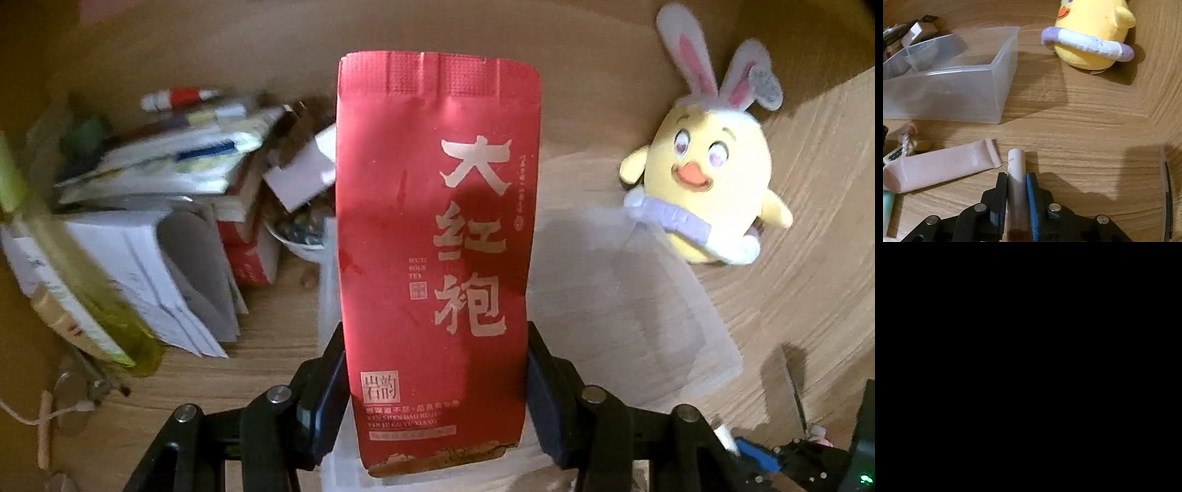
I need to know if the point at (910, 186) is closer than 250 mm to the camera. Reply YES or NO.

YES

how far is the pink tube near (937, 168) from the yellow plush chick near (1091, 22) in real life
In millimeters, please. A rough figure will do.

257

For this photo, is the yellow plush chick near (1091, 22) or the pink tube near (937, 168) closer to the camera?

pink tube

